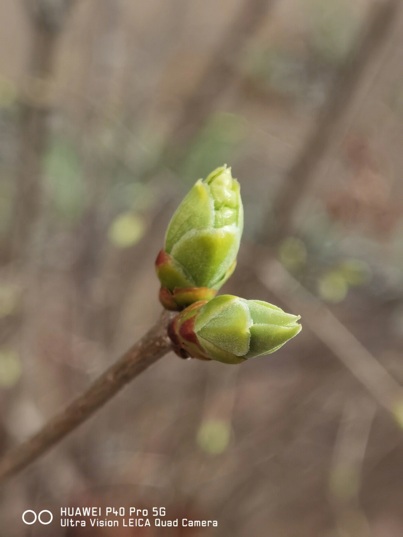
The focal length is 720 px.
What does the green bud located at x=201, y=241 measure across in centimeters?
0.8 centimetres

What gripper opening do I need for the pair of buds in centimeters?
1.4 centimetres

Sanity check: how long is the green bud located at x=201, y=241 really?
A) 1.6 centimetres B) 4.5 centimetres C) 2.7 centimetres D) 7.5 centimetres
A

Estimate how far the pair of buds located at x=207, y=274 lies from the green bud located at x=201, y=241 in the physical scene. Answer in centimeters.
0.4 centimetres

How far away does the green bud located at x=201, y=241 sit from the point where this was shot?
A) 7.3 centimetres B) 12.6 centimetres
A

